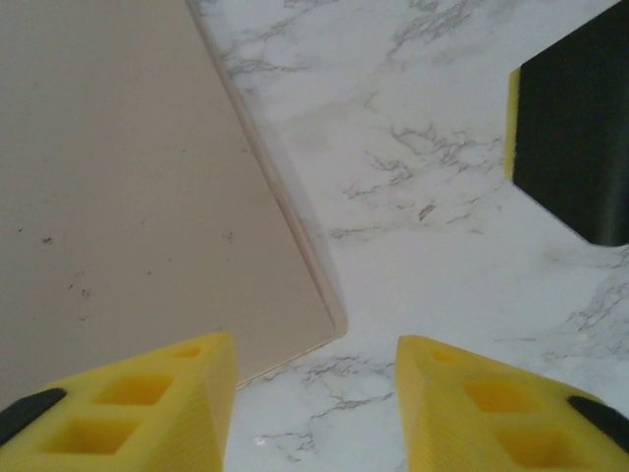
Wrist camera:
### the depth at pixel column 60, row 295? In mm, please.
around 223 millimetres

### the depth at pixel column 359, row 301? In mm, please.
around 228 millimetres

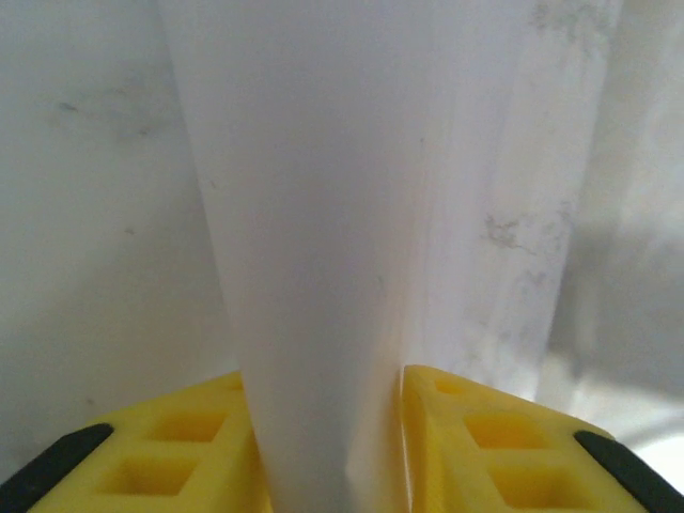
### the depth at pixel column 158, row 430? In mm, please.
around 67 millimetres

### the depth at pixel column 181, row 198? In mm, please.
around 83 millimetres

